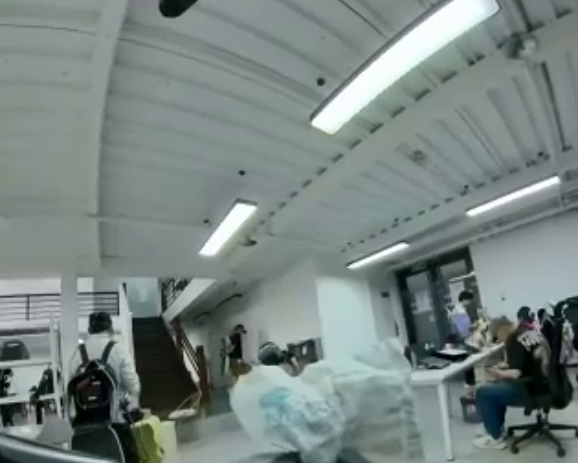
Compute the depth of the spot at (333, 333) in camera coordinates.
About 4221 mm.

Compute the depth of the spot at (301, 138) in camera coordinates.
About 2470 mm.

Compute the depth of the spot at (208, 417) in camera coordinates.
About 3539 mm.

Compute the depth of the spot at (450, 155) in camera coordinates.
About 2816 mm.

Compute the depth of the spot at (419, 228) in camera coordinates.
About 4096 mm.

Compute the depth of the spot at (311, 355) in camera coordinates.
About 4246 mm.

